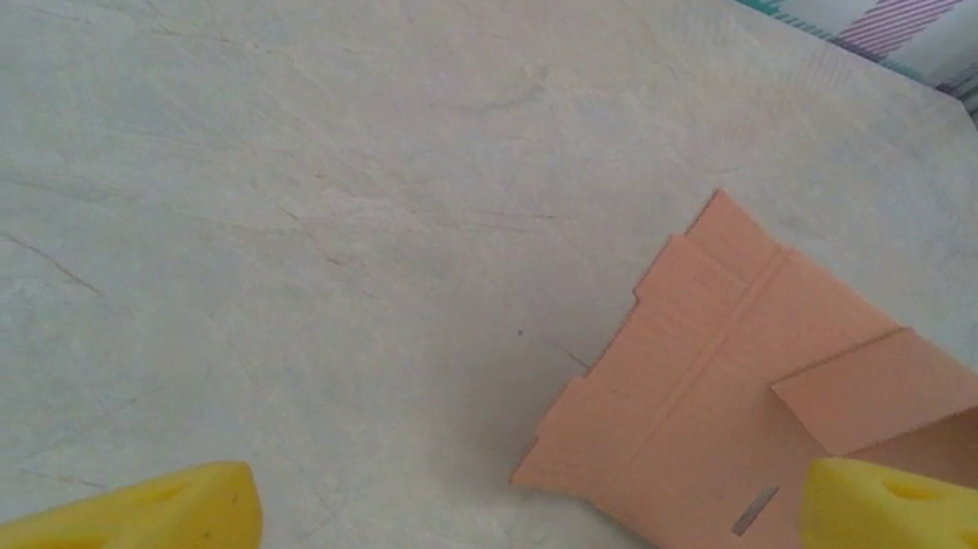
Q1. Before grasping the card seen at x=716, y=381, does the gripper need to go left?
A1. No

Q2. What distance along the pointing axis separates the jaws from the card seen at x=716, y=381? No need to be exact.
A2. 0.08 m

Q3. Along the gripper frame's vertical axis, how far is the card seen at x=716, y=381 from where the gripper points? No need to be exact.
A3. Down 0.04 m

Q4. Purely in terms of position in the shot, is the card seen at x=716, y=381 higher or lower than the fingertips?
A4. Higher

